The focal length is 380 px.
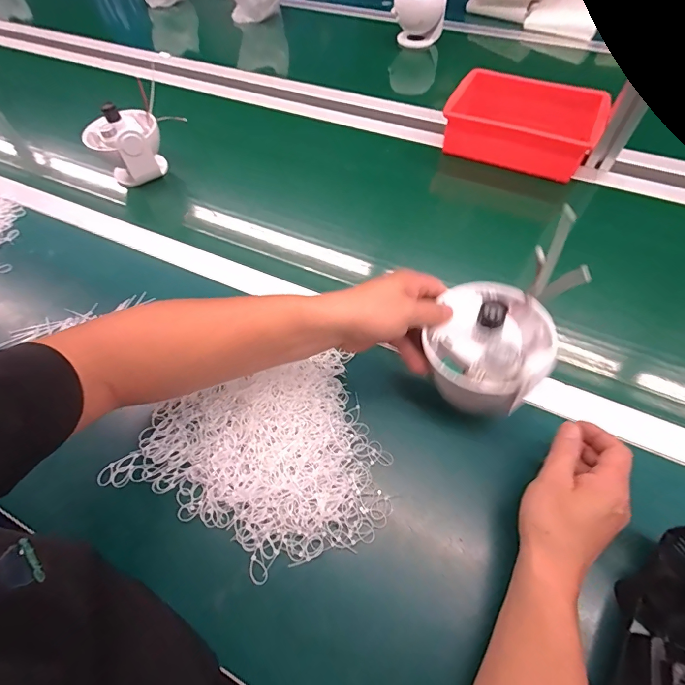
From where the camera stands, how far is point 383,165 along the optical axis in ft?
2.359

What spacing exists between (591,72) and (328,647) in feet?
4.407

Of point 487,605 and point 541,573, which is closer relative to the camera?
point 541,573

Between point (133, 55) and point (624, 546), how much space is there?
132.6cm

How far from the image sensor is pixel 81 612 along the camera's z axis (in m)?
0.251

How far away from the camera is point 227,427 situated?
0.397m

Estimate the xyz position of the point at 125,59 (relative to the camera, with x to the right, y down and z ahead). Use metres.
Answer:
(-0.537, -0.701, 0.933)

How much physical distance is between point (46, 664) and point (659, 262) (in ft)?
2.754

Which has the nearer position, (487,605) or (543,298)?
(487,605)

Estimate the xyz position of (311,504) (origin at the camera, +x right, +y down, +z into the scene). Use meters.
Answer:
(-0.029, 0.155, 0.360)

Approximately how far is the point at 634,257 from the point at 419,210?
0.373 meters

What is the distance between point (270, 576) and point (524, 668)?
213 millimetres

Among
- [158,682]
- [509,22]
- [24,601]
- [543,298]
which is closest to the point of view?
[24,601]

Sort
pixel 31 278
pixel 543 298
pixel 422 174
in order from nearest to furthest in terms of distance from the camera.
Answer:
pixel 543 298, pixel 31 278, pixel 422 174

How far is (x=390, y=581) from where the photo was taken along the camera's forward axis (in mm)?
344

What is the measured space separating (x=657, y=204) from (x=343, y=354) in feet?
1.873

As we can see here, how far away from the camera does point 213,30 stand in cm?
119.9

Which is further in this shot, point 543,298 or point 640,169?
point 640,169

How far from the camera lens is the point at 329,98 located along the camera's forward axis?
805 millimetres

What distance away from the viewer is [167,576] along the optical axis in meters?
0.347

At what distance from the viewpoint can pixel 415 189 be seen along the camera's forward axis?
0.718 meters

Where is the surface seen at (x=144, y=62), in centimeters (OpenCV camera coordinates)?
(-49.0, -69.3, 93.2)

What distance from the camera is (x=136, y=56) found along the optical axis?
0.927 meters
